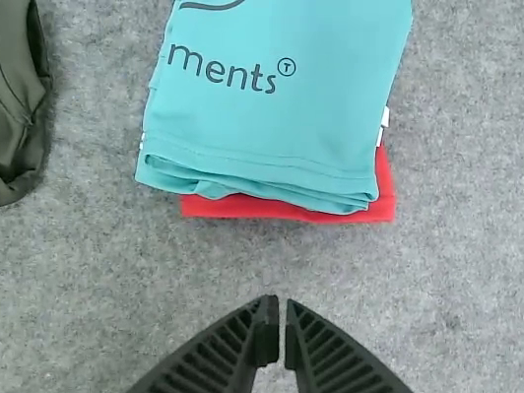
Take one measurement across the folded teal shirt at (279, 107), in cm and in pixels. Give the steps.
True span ≈ 14.7 cm
Edges: (147, 103), (387, 111)
Apparent span = √((387 − 147)² + (111 − 103)²) = 240 px
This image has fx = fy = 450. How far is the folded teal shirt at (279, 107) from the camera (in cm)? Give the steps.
Distance from the camera = focal length × true span / apparent span = 450 × 14.7 / 240 = 27.6 cm
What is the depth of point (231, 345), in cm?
11.5
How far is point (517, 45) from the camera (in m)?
0.385
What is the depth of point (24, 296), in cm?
26.3
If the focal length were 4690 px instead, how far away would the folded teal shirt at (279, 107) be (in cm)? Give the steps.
Distance from the camera = focal length × true span / apparent span = 4690 × 14.7 / 240 = 287.3 cm
